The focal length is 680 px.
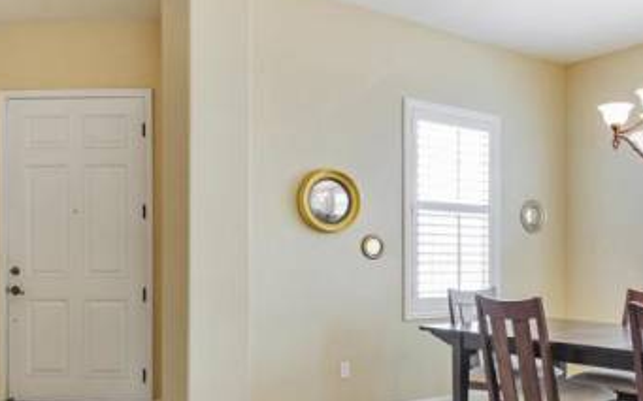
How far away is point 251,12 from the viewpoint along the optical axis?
14.6 ft

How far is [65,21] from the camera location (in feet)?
18.6

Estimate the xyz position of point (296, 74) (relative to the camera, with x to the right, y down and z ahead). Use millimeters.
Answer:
(-118, -805, 4694)

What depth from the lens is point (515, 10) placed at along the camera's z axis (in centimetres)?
474

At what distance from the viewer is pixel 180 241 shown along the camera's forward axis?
3.98 meters

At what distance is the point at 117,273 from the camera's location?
544cm

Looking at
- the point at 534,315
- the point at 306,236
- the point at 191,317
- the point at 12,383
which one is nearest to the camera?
the point at 534,315

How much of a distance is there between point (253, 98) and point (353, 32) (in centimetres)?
91

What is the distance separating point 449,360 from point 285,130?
2.11m

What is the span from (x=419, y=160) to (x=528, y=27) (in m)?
1.29

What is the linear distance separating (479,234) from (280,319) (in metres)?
1.81

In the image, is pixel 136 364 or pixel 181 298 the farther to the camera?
pixel 136 364

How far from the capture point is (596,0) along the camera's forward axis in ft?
14.6

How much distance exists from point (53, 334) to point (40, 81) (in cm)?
187

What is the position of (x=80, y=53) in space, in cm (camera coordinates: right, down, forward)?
(-169, -104, 566)

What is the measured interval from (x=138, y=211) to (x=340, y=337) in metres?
1.85

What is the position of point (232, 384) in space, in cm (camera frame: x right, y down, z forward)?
(-47, 104, 390)

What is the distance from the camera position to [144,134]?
18.1 feet

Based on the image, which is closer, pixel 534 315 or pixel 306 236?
pixel 534 315

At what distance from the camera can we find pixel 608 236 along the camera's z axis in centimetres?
538

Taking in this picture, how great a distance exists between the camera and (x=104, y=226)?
551cm

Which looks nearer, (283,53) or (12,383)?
(283,53)

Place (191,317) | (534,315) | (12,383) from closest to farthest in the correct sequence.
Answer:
(534,315) → (191,317) → (12,383)
